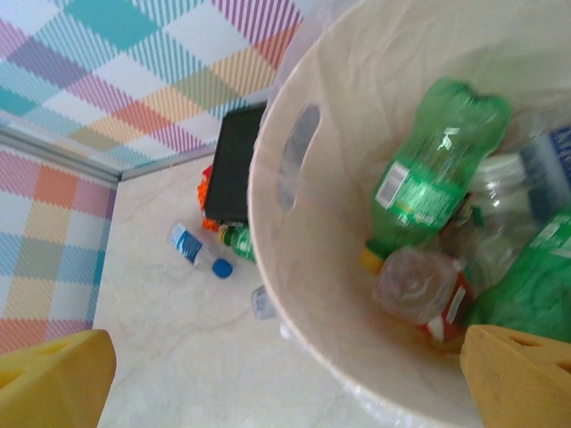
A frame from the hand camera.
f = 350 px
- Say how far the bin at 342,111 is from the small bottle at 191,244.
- 41 cm
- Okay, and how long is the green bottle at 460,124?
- 13 cm
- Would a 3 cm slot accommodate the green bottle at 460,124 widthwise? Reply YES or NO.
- NO
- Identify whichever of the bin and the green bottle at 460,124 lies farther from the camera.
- The bin
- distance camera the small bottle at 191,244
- 62 cm
